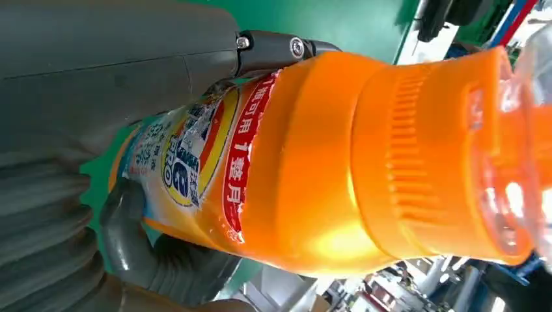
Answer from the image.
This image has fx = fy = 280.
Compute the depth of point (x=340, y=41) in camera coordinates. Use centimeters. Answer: 45.4 cm
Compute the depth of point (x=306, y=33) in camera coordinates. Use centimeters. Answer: 38.0 cm
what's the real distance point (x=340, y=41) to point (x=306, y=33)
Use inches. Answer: 3.9 in
